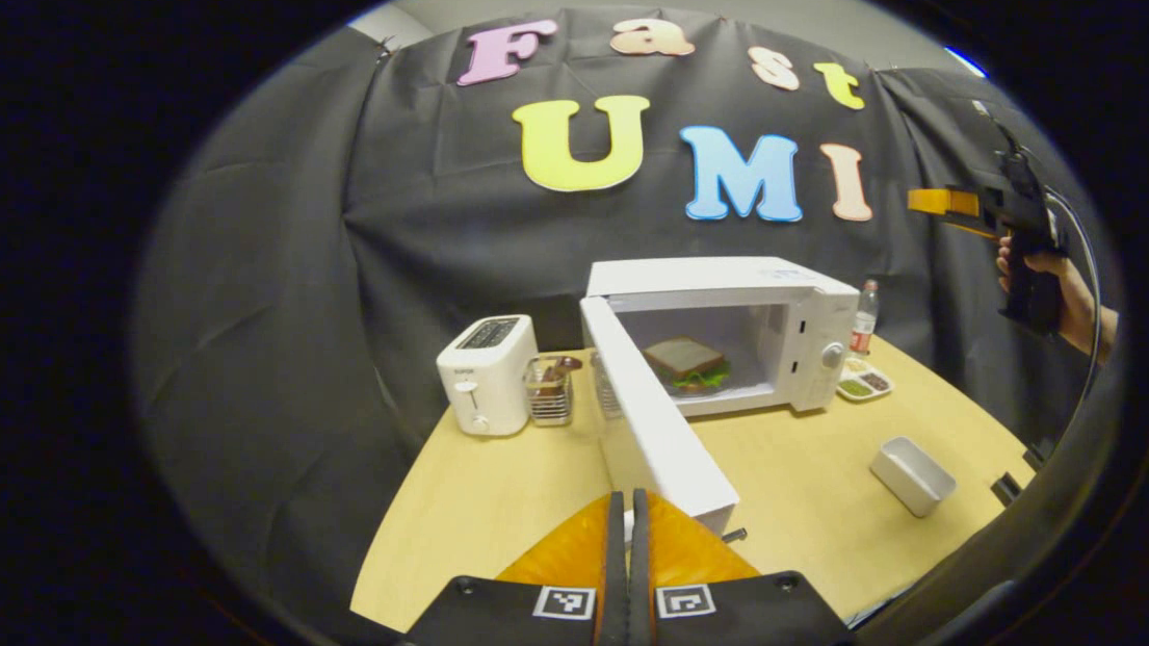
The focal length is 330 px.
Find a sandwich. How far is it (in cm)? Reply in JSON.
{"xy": [689, 364], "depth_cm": 63.0}
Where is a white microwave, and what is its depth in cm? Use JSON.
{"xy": [759, 312], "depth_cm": 60.4}
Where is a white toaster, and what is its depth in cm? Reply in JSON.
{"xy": [491, 351], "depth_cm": 51.2}
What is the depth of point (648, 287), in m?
0.468
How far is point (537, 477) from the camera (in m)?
0.463
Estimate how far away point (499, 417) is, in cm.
54.2
